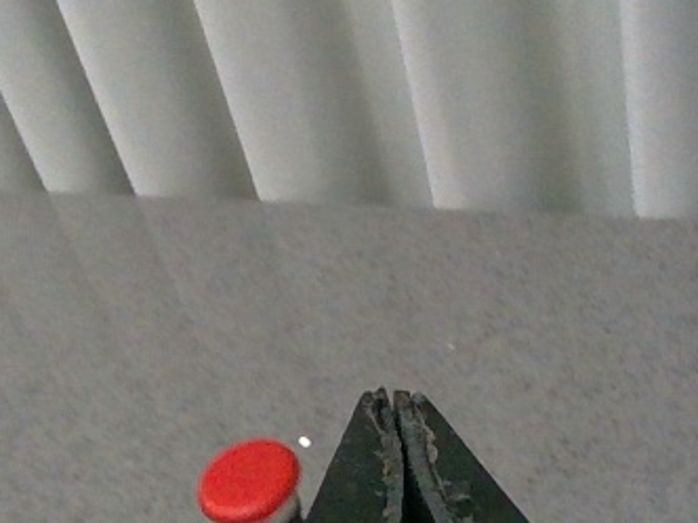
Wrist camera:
Looking at the picture, what's the actual width of the red button in cm? Digits only. 3.7
Depth of the red button from the viewer in cm? Digits only. 29.7
